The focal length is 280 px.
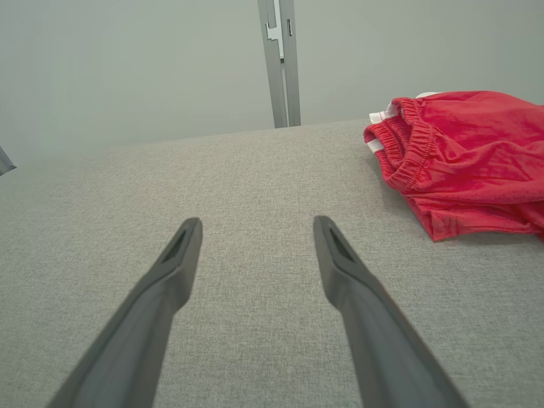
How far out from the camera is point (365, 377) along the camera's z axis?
65 mm

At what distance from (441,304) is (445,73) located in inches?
27.03

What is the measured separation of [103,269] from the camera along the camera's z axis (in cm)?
25.6

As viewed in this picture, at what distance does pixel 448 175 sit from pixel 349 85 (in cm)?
56.0

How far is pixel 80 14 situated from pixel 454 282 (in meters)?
0.920

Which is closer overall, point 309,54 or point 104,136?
point 309,54

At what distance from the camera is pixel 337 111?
0.762 meters

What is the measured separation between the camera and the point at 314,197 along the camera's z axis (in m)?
0.297

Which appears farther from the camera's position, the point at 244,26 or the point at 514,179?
the point at 244,26

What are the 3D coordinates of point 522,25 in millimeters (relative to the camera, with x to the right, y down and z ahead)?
(546, -389, 618)

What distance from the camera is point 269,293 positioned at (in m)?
0.218

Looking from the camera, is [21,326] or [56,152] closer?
[21,326]

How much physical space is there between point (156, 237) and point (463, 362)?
0.265m

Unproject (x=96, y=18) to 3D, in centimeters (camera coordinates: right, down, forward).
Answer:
(-43.8, -46.6, 64.4)

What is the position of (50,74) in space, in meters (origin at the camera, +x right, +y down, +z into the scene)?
(-0.637, -0.375, 0.730)

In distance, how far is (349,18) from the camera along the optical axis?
0.632 m

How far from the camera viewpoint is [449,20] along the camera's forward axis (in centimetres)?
62.3

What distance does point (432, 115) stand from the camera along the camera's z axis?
0.932ft

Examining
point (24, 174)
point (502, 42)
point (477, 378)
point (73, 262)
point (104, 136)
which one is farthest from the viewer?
point (104, 136)

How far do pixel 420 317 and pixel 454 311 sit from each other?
0.023 metres

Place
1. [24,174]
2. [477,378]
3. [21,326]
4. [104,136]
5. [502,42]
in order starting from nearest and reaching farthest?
[477,378] < [21,326] < [24,174] < [502,42] < [104,136]

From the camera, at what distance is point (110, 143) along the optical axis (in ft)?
2.800

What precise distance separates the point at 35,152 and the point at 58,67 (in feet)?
1.145
